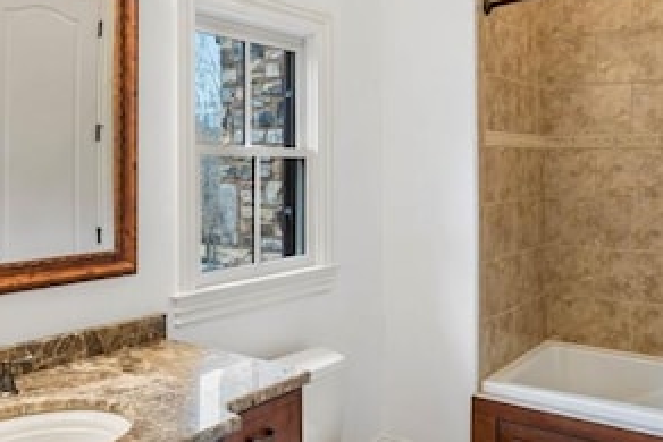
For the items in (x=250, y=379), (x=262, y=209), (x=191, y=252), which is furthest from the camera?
(x=262, y=209)

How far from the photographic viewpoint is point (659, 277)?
3.40 metres

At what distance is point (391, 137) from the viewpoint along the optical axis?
3.07 metres

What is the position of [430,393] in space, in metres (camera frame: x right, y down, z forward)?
(0.39, 0.69, 3.04)

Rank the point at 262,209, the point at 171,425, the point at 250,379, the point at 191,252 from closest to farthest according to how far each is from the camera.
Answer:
the point at 171,425 < the point at 250,379 < the point at 191,252 < the point at 262,209

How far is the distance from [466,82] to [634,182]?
3.57 feet

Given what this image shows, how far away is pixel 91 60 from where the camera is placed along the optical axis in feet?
6.12

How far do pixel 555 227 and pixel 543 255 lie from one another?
150mm

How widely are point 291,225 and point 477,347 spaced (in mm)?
887

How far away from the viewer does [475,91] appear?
2856 mm

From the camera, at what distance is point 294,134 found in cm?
274

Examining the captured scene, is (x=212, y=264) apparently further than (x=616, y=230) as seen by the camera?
No

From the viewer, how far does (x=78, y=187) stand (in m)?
1.87

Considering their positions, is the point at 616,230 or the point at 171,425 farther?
the point at 616,230

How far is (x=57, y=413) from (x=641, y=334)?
9.05 feet

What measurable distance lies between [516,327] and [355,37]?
1467 millimetres

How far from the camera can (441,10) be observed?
9.51 feet

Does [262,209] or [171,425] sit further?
[262,209]

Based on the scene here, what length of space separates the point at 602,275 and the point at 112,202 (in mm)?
2472

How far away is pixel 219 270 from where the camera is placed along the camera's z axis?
239 centimetres

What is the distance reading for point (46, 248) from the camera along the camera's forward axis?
5.90 feet

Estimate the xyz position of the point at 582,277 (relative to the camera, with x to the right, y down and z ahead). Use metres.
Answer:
(1.20, 0.26, 3.58)

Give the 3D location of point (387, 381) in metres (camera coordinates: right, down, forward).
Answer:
(0.23, 0.67, 3.14)
